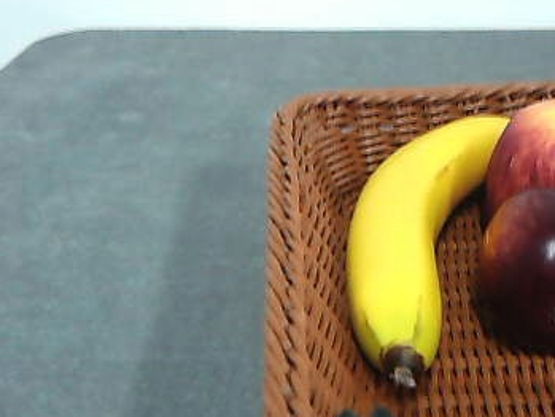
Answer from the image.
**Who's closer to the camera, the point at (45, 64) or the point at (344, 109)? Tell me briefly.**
The point at (344, 109), it seems.

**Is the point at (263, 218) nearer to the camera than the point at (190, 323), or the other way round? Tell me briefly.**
The point at (190, 323) is closer to the camera.

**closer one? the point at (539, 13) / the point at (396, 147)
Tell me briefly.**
That's the point at (396, 147).

